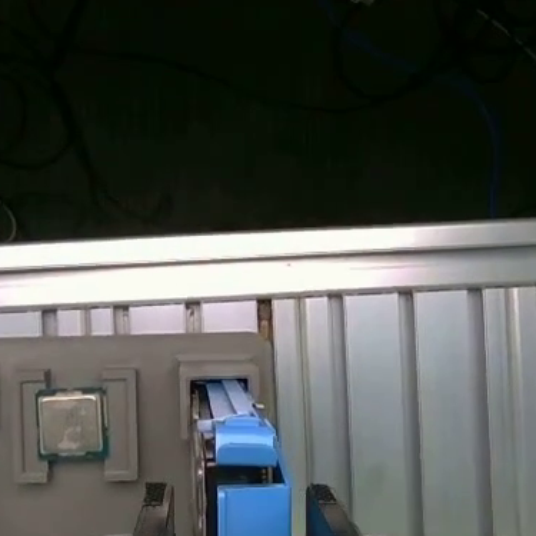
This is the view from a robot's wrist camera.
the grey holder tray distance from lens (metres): 0.306
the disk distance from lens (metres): 0.158
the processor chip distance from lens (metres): 0.293
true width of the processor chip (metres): 0.035
